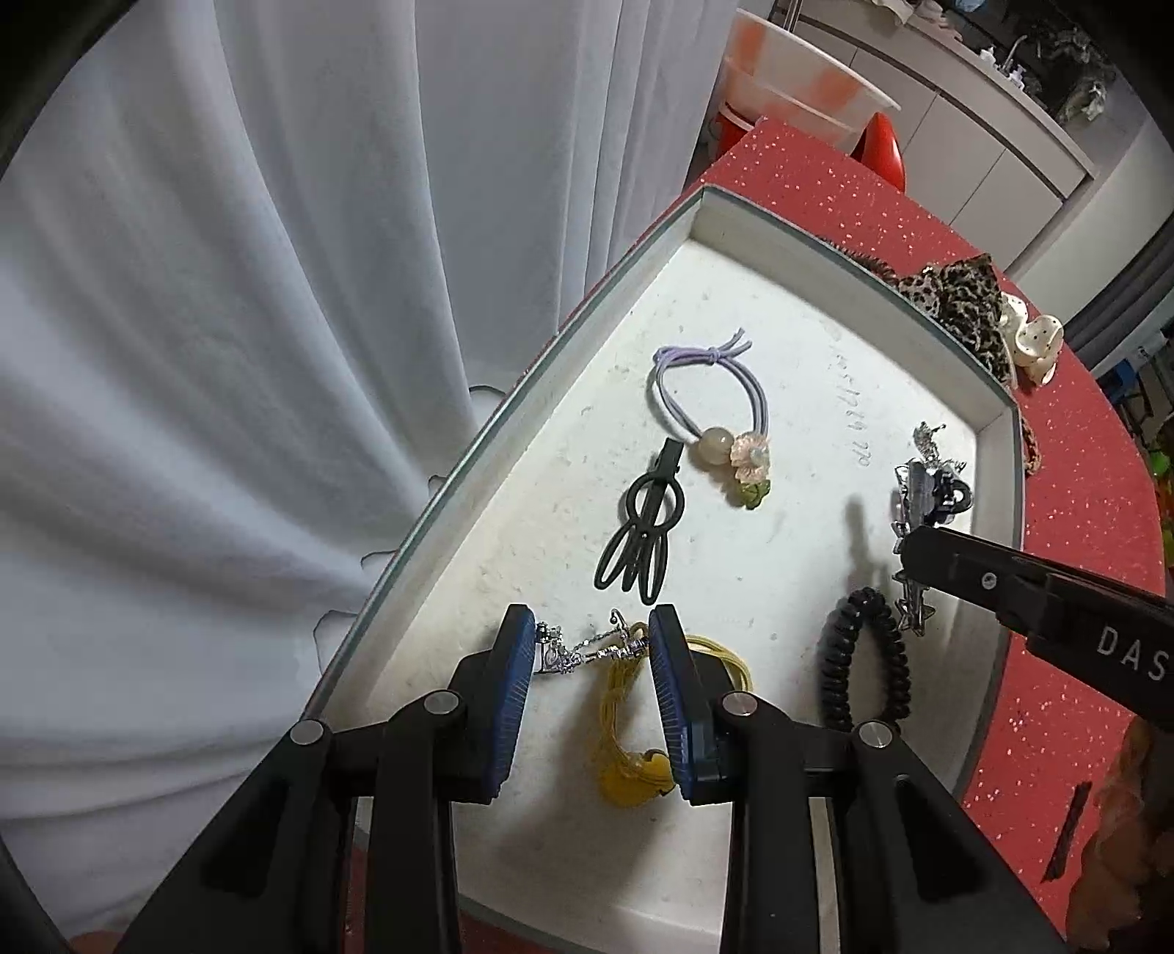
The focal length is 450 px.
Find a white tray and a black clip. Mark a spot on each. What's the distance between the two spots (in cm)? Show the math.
White tray: pixel (853, 365), depth: about 18.8 cm
Black clip: pixel (642, 538), depth: about 14.8 cm
Gap across the image: about 13.7 cm
Depth gap = 18.8 - 14.8 = 4.0 cm
Total distance = sqrt(gap across the image^2 + depth gap^2) = sqrt(13.7^2 + 4.0^2) = 14.3 cm
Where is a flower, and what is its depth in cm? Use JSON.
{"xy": [748, 455], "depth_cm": 15.2}
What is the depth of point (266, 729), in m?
0.39
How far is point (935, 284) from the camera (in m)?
0.19
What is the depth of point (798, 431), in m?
0.17
